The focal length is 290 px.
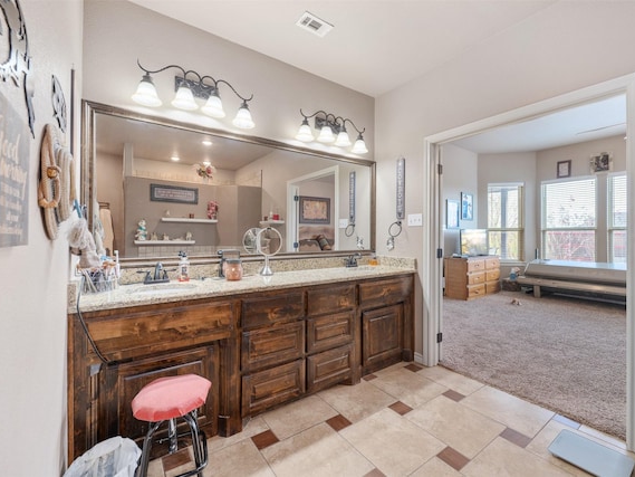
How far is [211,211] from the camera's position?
226 cm

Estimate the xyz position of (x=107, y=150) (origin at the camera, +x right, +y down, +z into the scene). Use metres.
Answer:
(-1.35, -0.57, 1.84)

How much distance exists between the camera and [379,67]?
105 inches

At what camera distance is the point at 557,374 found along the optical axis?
8.37ft

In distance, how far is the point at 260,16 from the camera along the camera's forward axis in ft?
6.71

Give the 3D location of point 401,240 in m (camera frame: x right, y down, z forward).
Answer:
(0.84, 0.02, 2.95)

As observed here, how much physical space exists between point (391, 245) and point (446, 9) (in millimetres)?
1935

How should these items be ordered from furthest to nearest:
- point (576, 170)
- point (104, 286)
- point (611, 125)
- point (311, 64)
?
point (576, 170), point (611, 125), point (311, 64), point (104, 286)

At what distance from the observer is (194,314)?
5.28 ft

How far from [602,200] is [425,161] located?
5217mm

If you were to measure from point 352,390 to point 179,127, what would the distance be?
2364mm

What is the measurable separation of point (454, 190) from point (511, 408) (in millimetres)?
4657

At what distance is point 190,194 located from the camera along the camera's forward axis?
2.18 metres

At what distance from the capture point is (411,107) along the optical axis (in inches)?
113

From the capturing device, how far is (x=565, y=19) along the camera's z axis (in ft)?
6.31

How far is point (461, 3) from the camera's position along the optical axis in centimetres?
196

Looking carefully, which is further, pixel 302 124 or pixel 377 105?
pixel 377 105

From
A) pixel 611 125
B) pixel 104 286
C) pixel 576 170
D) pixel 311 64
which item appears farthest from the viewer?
pixel 576 170

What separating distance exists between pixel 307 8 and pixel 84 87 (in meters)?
1.54

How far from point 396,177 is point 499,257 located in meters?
4.60

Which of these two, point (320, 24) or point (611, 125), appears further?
point (611, 125)

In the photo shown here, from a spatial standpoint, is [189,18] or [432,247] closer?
[189,18]

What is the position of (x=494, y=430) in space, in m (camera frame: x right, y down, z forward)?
(1.10, 1.20, 1.84)
